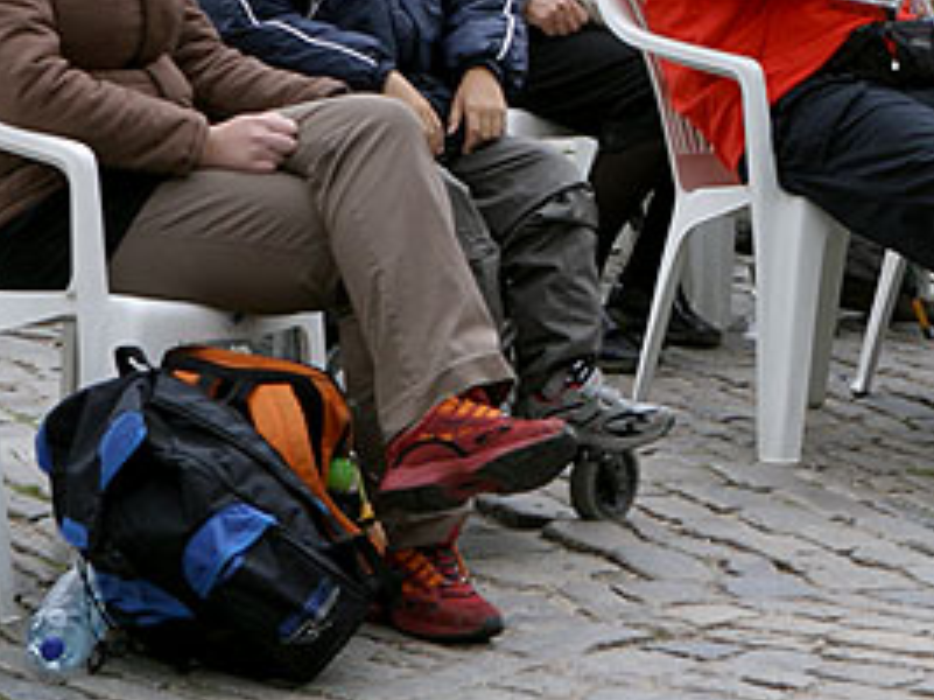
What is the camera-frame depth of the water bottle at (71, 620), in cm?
560.9
